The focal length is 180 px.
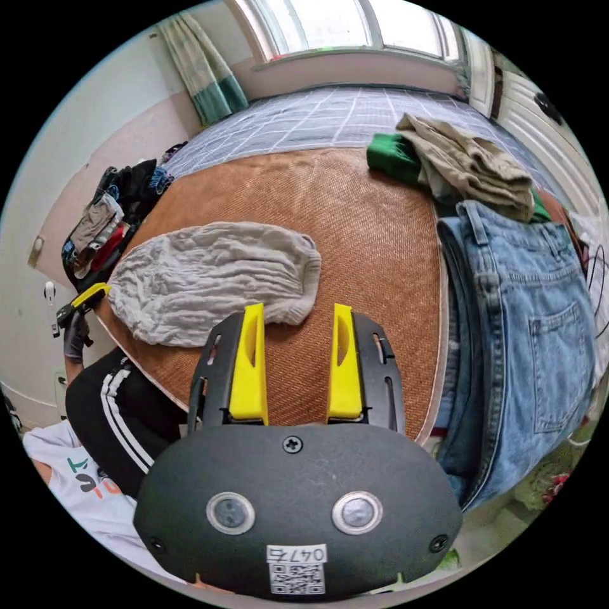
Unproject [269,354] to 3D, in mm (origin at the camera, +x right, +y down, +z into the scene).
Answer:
(-47, 59, 220)

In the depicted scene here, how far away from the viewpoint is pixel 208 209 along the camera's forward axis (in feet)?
1.209

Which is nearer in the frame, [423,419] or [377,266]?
[423,419]

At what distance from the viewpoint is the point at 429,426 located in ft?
0.473

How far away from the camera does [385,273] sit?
0.724ft

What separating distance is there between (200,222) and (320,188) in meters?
0.288

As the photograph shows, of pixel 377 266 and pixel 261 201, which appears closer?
pixel 377 266

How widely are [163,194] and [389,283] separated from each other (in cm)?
89.3

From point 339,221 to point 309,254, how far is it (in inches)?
3.46

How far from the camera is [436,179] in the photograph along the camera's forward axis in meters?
0.199

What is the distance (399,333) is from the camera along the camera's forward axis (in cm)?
19.5

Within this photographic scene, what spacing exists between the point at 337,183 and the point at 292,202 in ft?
0.321

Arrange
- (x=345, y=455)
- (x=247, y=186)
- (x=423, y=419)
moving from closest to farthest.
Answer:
(x=345, y=455) < (x=423, y=419) < (x=247, y=186)

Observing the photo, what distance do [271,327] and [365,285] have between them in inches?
5.34

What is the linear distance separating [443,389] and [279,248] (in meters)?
0.286

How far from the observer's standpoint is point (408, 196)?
9.76 inches

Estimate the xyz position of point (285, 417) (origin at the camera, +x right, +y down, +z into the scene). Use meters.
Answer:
(-0.025, 0.132, 0.192)

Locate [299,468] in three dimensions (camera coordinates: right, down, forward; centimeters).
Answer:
(-0.2, 4.5, 3.8)

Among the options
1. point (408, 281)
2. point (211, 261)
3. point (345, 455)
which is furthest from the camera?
point (211, 261)

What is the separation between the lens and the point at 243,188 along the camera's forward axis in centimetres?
36.3

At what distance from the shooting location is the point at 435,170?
0.642 ft

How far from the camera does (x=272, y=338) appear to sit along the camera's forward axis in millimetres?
227

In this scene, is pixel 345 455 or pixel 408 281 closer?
pixel 345 455
